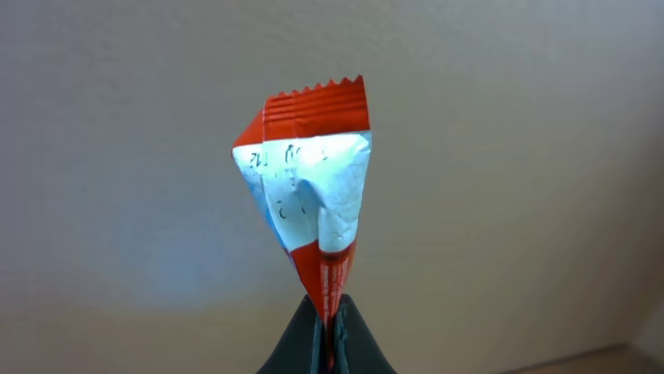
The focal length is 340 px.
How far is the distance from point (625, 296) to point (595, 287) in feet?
0.352

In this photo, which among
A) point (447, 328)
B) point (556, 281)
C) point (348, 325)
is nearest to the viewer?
point (348, 325)

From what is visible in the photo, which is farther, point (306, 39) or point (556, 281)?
point (556, 281)

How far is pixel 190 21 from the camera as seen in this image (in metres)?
0.160

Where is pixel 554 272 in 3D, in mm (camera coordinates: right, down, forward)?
(261, 100, 386)

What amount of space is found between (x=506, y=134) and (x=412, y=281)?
0.459 feet

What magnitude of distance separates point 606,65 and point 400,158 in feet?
0.715

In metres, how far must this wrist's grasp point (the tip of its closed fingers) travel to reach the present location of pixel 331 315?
0.021

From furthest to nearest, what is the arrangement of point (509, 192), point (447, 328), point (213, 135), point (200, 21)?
point (447, 328)
point (509, 192)
point (213, 135)
point (200, 21)

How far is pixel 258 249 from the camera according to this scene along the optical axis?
21.5 centimetres

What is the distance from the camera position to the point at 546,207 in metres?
0.328

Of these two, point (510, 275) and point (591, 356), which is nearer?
point (510, 275)

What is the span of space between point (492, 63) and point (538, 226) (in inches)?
7.46

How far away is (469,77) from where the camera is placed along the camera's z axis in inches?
8.96

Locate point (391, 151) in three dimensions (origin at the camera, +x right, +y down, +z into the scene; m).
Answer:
(0.042, -0.023, 0.223)

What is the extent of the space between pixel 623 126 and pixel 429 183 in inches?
9.69

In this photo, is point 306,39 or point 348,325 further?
point 306,39

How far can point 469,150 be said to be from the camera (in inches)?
9.95

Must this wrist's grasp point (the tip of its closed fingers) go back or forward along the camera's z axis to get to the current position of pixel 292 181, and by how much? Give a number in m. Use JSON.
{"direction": "back", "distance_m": 0.025}

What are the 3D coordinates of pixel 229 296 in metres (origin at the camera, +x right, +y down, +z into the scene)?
(-0.066, 0.073, 0.223)

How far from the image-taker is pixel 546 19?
9.40 inches

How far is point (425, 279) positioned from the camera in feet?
0.940

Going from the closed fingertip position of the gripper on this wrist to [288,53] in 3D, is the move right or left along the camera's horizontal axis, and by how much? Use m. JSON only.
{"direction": "left", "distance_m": 0.021}

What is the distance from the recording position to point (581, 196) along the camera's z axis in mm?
351

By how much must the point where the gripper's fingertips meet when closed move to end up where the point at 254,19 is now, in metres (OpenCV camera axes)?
(-0.037, -0.117, 0.071)

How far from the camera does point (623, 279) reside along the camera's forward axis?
47.9 cm

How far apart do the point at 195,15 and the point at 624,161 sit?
0.439 m
